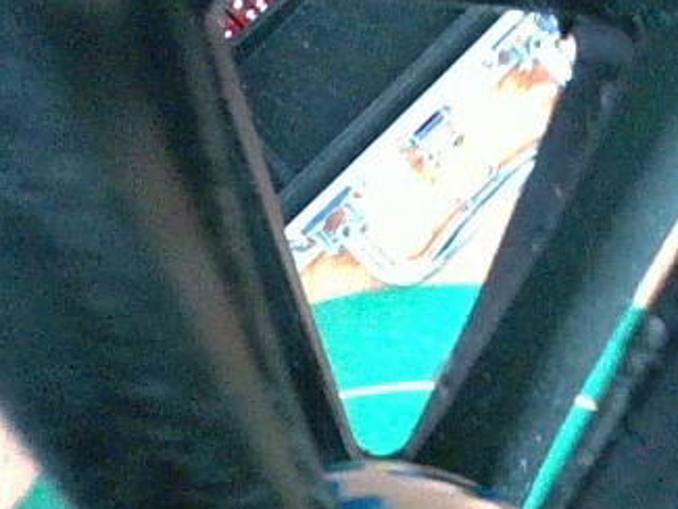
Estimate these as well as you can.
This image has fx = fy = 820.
Q: I'd like the distance from the camera to the spot at pixel <668, 107>. No need to be exact. Tell me briefly.
A: Depth: 6 cm.
Q: I'd like the distance from the camera to the spot at pixel <359, 501>. No need to be exact. Tell me briefly.
A: Depth: 7 cm.
Q: I'd like the distance from the camera to the spot at pixel <326, 36>. No need to be exact. Tell me briefly.
A: Depth: 34 cm.
Q: I'd like the distance from the camera to the spot at pixel <587, 65>. No need to be exact. Tell me briefly.
A: Depth: 7 cm.
Q: I'd like the distance from the camera to the spot at pixel <643, 401>. No need to be exact. Tell me briefly.
A: Depth: 5 cm.
Q: I'd like the distance from the camera to the spot at pixel <76, 142>. No need to be exact. Tell me briefly.
A: Depth: 3 cm.
Q: Give me the range from the camera to the spot at pixel <426, 249>. No need to be exact. Tell me briefly.
A: Close to 31 cm.
